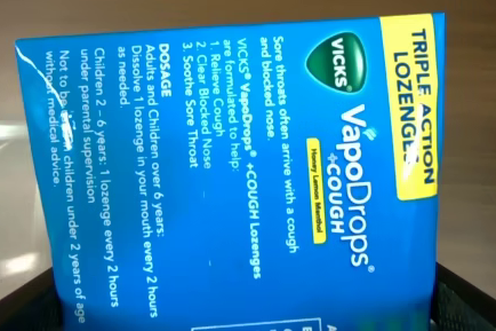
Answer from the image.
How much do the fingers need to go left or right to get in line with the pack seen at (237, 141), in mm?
left 4
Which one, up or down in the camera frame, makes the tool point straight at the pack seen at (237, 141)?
up
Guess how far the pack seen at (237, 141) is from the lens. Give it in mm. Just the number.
71
